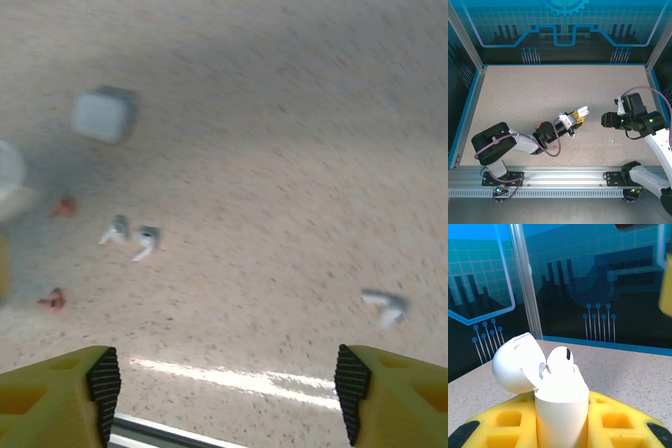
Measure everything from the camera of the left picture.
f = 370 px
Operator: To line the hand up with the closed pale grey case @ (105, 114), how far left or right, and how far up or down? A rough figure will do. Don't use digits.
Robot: eleven centimetres to the left; two centimetres up
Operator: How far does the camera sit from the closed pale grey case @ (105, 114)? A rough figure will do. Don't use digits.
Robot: thirty-four centimetres
